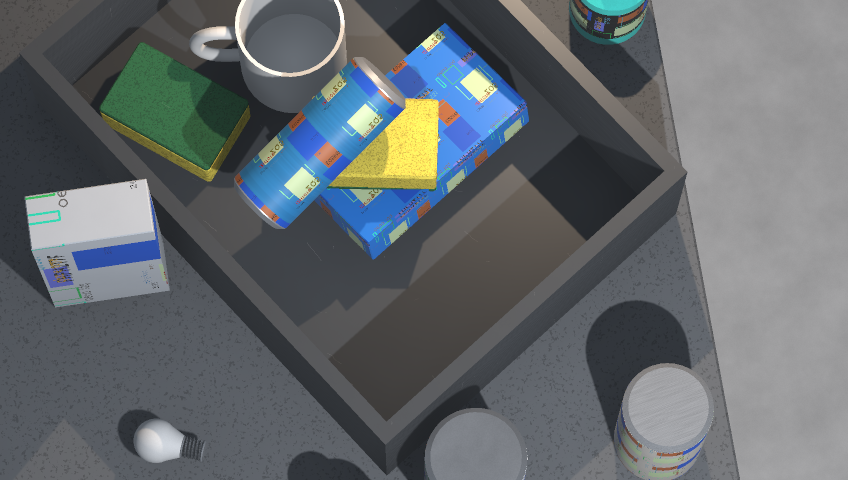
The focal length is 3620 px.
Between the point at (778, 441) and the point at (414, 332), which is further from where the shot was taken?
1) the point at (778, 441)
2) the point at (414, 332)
1
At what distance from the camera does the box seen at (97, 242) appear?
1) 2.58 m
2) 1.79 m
1
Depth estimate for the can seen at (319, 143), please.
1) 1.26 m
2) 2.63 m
2
